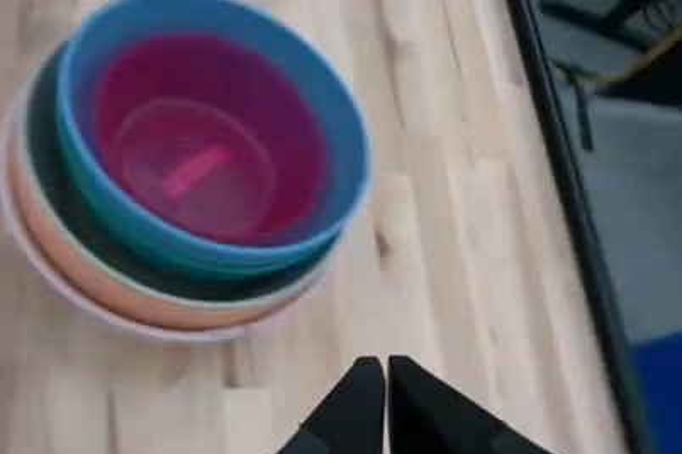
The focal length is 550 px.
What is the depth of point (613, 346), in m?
0.51
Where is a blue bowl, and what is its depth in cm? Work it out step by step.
Location: (150, 14)
Edge pixels: (60, 134), (365, 134)
Span in the image = 365 - 60 = 305 px
Physical span ≈ 14.8 cm
Depth = focal length × physical span / span in the image = 550 × 14.8 / 305 = 26.7 cm
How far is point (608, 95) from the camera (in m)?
2.42
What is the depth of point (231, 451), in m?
0.35
